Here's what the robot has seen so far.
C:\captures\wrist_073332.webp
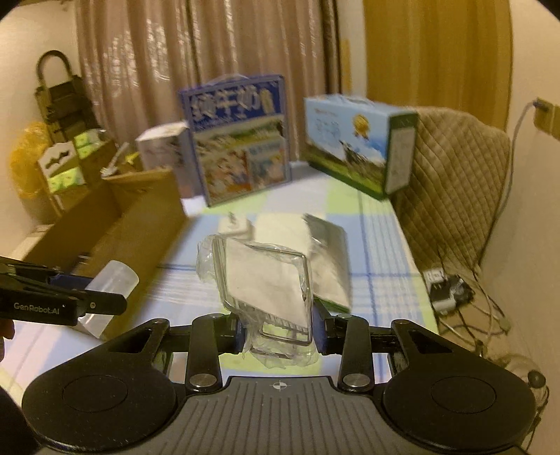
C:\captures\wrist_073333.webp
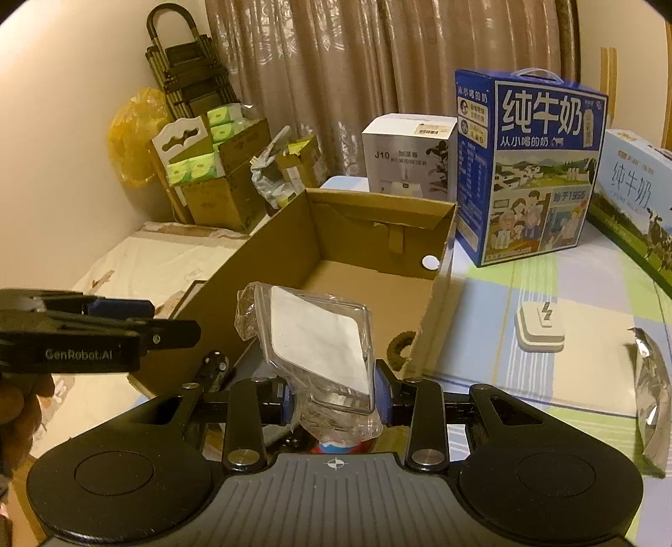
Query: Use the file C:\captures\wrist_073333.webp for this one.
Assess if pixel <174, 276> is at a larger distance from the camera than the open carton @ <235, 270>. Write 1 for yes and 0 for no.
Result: 1
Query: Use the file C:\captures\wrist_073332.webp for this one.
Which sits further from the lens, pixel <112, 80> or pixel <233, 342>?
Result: Pixel <112, 80>.
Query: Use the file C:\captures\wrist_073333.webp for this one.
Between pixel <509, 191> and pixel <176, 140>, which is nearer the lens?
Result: Pixel <509, 191>.
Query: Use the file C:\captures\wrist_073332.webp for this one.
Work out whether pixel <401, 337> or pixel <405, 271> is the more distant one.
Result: Pixel <405, 271>.
